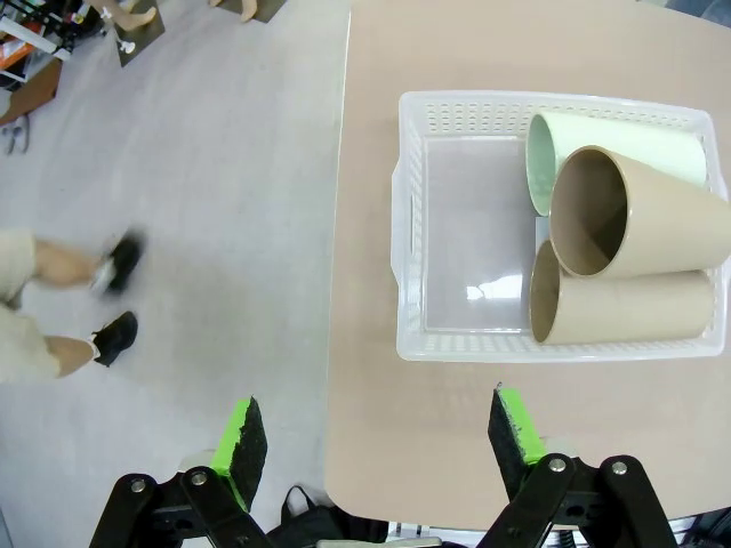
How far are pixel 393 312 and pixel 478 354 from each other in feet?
0.342

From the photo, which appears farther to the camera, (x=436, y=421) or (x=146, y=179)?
(x=146, y=179)

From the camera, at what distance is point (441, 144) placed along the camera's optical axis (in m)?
0.378

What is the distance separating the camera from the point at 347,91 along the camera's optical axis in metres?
0.397

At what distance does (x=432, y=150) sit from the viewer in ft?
1.248

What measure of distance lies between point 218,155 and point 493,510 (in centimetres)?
141.1

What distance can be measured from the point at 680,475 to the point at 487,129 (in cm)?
42.0

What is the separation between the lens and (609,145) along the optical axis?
0.869 feet

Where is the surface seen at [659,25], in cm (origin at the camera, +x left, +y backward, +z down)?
(-33.5, -31.8, -28.9)

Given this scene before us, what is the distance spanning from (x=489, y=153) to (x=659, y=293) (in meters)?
0.200

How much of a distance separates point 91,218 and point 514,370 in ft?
6.030

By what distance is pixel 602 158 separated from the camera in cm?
23.8

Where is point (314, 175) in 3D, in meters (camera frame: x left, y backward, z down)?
(0.166, -1.319, -0.342)

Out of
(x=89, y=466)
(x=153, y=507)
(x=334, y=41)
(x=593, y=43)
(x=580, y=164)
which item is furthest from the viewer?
(x=89, y=466)

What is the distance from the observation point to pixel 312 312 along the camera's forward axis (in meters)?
1.317

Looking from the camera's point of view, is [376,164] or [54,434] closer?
[376,164]

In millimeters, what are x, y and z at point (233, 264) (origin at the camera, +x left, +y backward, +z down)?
(455, -1382, -53)

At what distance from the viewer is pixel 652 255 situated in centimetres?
21.0

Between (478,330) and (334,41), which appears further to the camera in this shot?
(334,41)

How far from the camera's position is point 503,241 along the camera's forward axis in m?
0.366

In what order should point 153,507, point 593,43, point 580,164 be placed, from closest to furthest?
1. point 153,507
2. point 580,164
3. point 593,43

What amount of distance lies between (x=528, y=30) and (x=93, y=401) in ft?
6.639

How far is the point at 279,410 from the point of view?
1.343 meters
